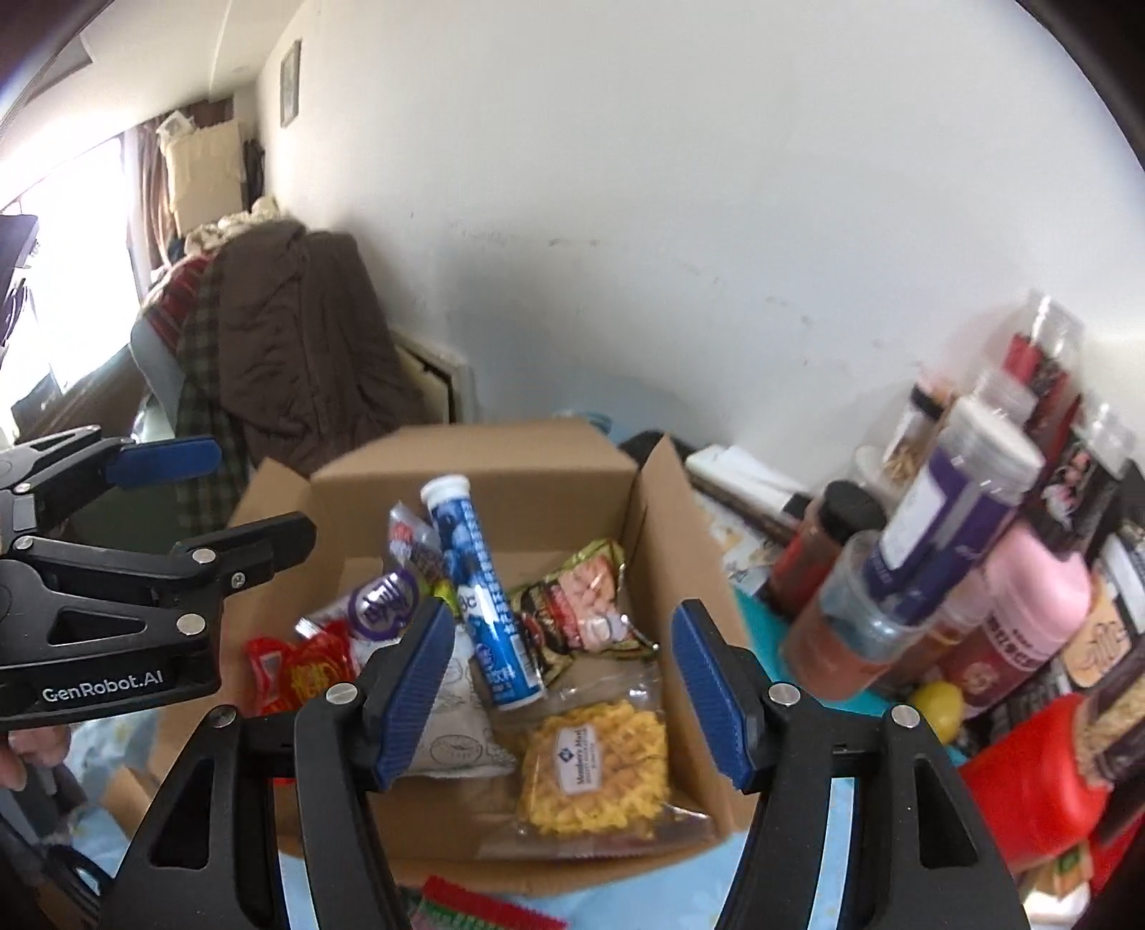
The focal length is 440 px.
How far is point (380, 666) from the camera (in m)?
0.080
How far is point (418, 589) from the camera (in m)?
0.278
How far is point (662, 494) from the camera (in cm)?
26.0
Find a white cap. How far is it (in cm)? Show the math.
Location: (443, 488)
Opposite edges: (422, 499), (468, 481)
Size in the image = √((468 − 422)² + (499 − 481)²) = 49 px
Real size ≈ 3.1 cm
Depth = focal length × real size / size in the image = 440 × 3.1 / 49 = 27.8 cm
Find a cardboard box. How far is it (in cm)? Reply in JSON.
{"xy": [554, 486], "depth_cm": 29.9}
